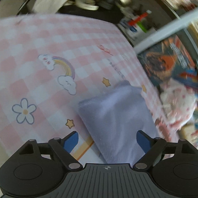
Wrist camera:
[request] how much further back is point (99, 33) compared to point (43, 39)
Answer in inches. Round it. Digits only.
[reply] 6
[request] Tell me the distance from the viewpoint to the pink checked tablecloth at (31, 50). Answer in inches. Round it. Digits only.
[reply] 7
[request] How much deeper does point (170, 130) sit in the image than point (114, 135) (inches)? Round it. Digits only.
[reply] 11
[request] In this picture, how far from the camera is point (146, 90) (inches)? Round it. Digits only.
[reply] 16
[request] Depth reading at point (84, 18) (inches)? Round it. Digits only.
[reply] 13
[request] Measure how far point (146, 90) and point (43, 39) are from each other. Answer in inches. Round it. Digits only.
[reply] 15
[request] is the camera less than 4.7 inches away from point (58, 21)
Return a boolean.
[reply] false
[request] Say how far the pink checked tablecloth at (31, 50) is from point (170, 130). Answer in inches. Round it. Digits only.
[reply] 24
